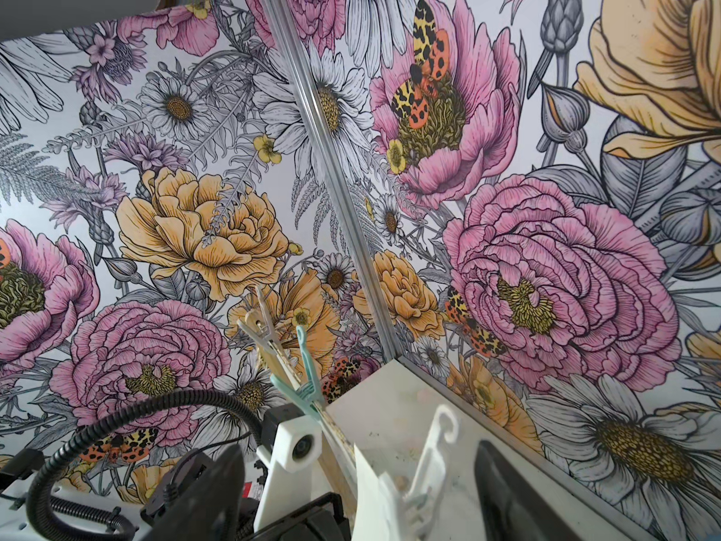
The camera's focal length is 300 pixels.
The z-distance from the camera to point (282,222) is 763 millimeters.
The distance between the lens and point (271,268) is 766 millimeters.
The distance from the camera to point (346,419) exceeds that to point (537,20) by 469 millimeters.
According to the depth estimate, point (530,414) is 565 millimeters from the camera.
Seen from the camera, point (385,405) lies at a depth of 782 millimeters.
